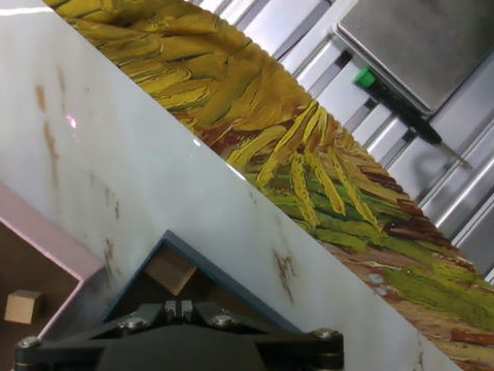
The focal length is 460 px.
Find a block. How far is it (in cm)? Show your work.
Location: (25, 300)
Edge pixels: (8, 304), (39, 309)
Span in the image = √((39 − 8)² + (309 − 304)²) = 31 px
True span ≈ 2.3 cm
Depth = focal length × true span ÷ span in the image = 460 × 2.3 ÷ 31 = 34.1 cm
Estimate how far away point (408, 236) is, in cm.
36.6
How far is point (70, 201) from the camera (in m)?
0.366
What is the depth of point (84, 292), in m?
0.364
